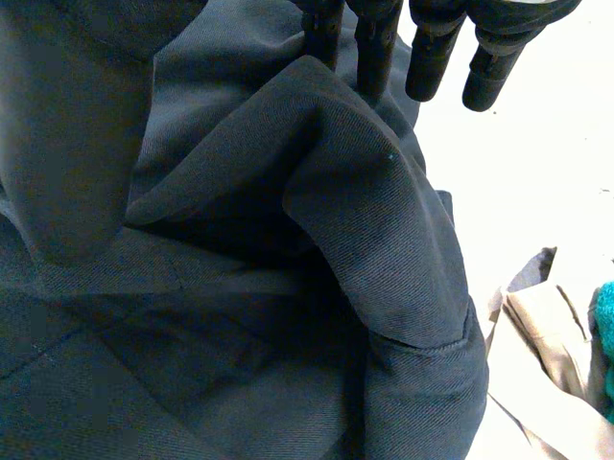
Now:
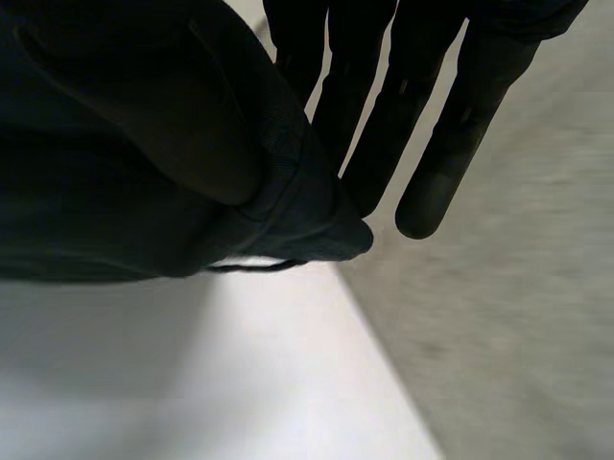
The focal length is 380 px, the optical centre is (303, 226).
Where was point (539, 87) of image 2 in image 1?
out of view
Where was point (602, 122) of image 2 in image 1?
out of view
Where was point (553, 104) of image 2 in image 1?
out of view
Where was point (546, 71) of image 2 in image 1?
out of view
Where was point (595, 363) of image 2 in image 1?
out of view
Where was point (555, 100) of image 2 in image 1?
out of view
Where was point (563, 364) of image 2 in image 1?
out of view
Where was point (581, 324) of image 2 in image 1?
out of view
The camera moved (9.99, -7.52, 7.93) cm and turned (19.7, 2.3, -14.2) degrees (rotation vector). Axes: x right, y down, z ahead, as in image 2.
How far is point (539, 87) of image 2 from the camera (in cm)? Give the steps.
Same point in image 1: out of view, so can't triangulate
Depth ≈ 54.6 cm
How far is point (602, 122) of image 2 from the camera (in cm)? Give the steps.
Same point in image 1: out of view, so can't triangulate
Depth ≈ 49.9 cm
